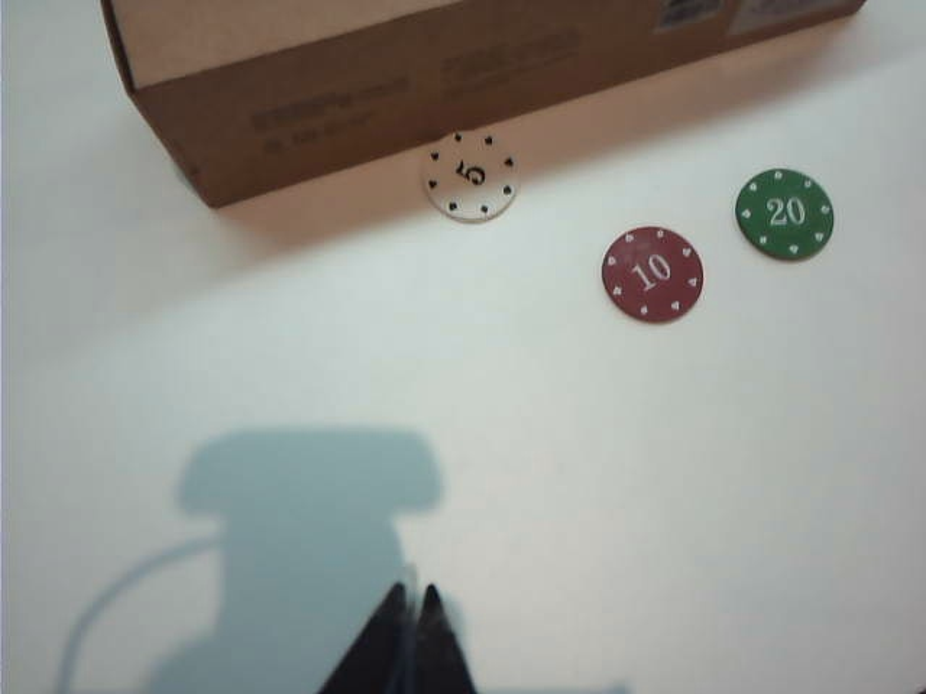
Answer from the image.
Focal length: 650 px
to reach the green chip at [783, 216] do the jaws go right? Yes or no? Yes
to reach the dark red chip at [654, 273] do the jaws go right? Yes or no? Yes
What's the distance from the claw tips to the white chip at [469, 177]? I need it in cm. 19.6 cm
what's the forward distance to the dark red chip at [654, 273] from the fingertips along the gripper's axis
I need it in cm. 17.4 cm
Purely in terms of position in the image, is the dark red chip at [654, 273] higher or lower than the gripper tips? Higher
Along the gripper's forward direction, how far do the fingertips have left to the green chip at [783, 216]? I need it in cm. 19.3 cm
